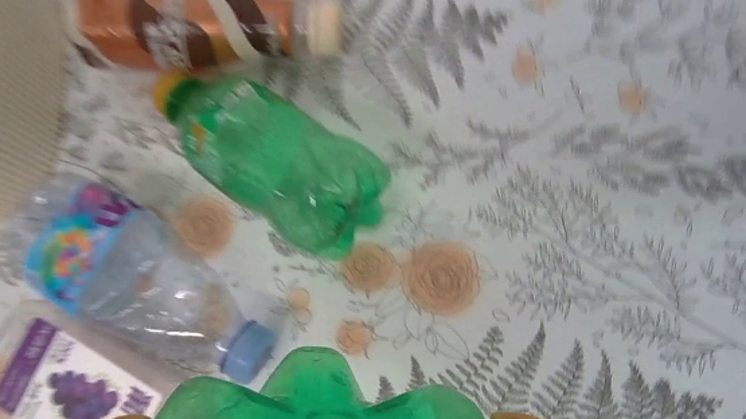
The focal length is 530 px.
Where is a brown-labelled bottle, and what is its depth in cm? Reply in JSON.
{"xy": [137, 19], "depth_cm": 30.2}
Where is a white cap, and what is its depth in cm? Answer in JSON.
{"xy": [323, 28], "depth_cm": 30.5}
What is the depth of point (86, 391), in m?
0.275
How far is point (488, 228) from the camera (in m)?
0.285
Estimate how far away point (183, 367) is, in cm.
28.5
